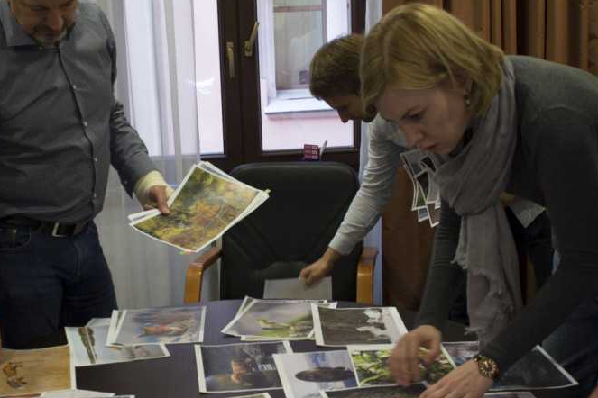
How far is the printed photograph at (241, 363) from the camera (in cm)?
181.8
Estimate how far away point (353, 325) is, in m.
2.035
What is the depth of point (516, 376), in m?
1.679
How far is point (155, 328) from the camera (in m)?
2.154
